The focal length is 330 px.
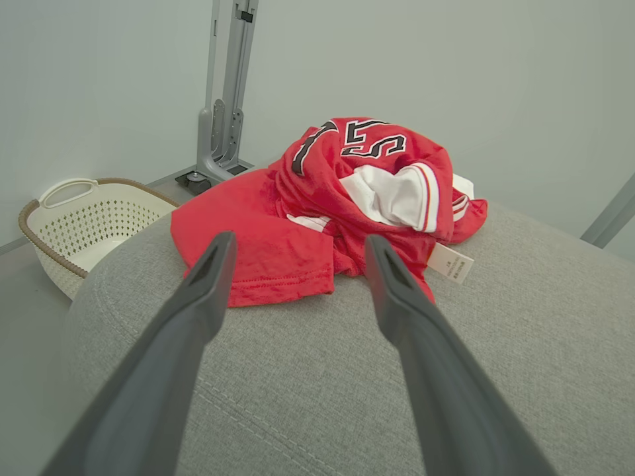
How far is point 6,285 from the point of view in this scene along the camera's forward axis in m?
0.556

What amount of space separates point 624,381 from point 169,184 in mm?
1003

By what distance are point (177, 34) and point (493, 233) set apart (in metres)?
0.712

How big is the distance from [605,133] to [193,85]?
2.964ft

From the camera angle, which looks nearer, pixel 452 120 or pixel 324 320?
pixel 324 320

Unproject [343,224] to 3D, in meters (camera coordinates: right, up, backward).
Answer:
(0.021, 0.012, -0.273)

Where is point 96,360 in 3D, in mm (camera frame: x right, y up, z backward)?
(-158, -88, -218)

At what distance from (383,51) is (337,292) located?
68.2cm

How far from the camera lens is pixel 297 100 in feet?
2.836

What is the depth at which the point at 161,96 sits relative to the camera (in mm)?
691

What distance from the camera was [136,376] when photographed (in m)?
0.058

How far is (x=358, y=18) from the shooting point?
0.724m

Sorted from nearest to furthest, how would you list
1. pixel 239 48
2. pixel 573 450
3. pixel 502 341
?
pixel 573 450 < pixel 502 341 < pixel 239 48

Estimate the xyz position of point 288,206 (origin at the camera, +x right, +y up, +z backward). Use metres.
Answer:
(-0.027, 0.029, -0.300)

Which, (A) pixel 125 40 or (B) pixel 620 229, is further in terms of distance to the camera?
(B) pixel 620 229

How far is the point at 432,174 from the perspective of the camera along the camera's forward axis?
0.881ft

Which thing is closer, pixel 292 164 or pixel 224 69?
pixel 292 164

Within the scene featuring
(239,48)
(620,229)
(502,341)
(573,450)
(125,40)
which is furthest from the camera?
(239,48)

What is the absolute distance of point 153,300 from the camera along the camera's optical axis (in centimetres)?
23.4

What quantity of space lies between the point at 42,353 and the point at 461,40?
987 millimetres

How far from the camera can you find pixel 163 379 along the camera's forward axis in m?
0.061

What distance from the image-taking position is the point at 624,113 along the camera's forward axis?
63.7cm
